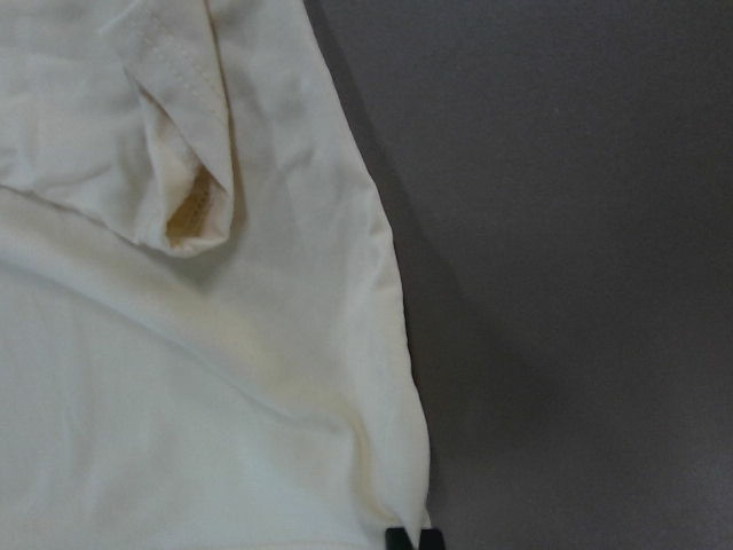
i need the depth for the surface at (460, 267)
Reply in plain English.
Answer: The depth is 18.2 cm.
Identify the one closer to the camera: the surface at (65, 42) or the surface at (659, 267). Reply in plain English.
Answer: I'd say the surface at (659, 267).
What's the z-distance of the surface at (176, 202) from the camera? Reply in plain English.
Answer: Close to 18.0 cm.
From this vantage point, how far off is the surface at (400, 466)? Reply in plain English.
Answer: Its depth is about 17.3 cm.
Tell me how far into the scene the surface at (470, 196) sits, measured from the camera. Reply in plain English.
Answer: It's roughly 17.8 cm from the lens.
Along the viewing direction, how far away is the surface at (416, 32)? Reply in plain English.
Answer: The camera is 17.5 cm from the surface at (416, 32).
